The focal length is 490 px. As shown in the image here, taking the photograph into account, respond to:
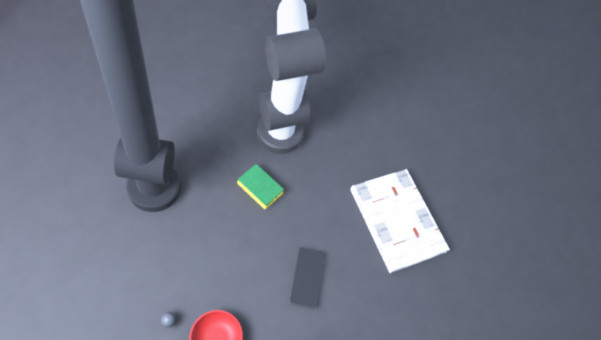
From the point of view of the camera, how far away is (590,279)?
4.117 feet

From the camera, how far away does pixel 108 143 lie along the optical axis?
127.2 cm

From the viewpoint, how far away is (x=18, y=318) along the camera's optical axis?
1.050 meters

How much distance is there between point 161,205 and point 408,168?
659 mm

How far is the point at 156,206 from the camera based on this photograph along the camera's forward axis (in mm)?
1172

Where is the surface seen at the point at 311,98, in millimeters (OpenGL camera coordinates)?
(32, 208, -1420)

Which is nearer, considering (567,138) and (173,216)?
(173,216)

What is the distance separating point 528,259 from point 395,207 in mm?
367

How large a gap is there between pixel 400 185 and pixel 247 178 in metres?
0.402

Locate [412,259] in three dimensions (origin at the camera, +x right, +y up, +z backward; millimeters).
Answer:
(275, -219, -1201)

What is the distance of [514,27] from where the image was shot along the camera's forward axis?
65.42 inches

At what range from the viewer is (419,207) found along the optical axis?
4.170ft

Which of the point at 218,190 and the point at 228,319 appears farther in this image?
the point at 218,190

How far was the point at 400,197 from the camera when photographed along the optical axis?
4.190 ft

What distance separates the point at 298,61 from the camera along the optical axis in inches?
39.60

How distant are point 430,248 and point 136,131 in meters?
0.746

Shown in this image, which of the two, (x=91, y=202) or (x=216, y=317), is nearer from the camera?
(x=216, y=317)
